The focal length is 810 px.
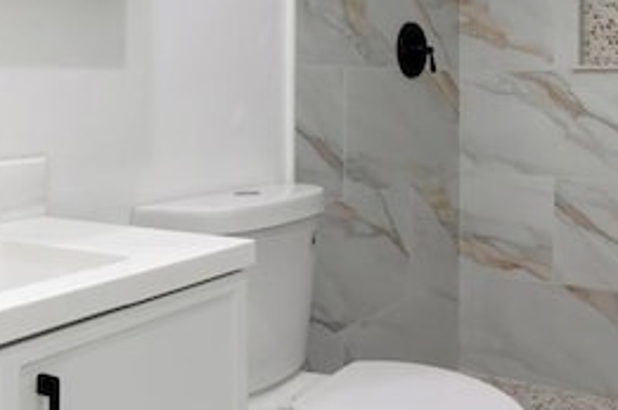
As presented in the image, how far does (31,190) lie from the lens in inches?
59.0

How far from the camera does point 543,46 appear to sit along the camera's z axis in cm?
265

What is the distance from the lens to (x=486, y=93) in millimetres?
2788

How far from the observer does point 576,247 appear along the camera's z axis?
2662 millimetres

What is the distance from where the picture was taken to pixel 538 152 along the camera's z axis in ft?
8.86

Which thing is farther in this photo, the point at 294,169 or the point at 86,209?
the point at 294,169

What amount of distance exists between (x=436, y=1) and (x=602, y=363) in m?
1.34

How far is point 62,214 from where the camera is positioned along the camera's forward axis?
1.58m

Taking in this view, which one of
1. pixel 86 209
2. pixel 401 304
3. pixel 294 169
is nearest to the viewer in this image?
pixel 86 209

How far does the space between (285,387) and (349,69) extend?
0.89 meters

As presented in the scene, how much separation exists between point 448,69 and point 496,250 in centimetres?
66

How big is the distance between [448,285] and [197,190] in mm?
1260

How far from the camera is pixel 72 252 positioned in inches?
48.7

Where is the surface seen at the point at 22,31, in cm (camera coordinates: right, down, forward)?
(-48, -30, 149)

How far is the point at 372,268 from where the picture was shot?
239 cm

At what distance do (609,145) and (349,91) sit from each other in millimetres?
934

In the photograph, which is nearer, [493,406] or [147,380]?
[147,380]

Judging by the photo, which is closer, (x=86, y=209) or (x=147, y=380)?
(x=147, y=380)

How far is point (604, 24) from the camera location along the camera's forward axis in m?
2.57

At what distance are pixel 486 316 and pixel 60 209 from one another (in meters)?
1.73

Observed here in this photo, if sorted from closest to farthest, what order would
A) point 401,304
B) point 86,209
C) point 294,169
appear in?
point 86,209
point 294,169
point 401,304

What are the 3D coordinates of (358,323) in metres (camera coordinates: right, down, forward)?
(0.15, 0.33, 2.32)

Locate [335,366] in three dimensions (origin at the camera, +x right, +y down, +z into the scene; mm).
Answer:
(80, 422, 2225)
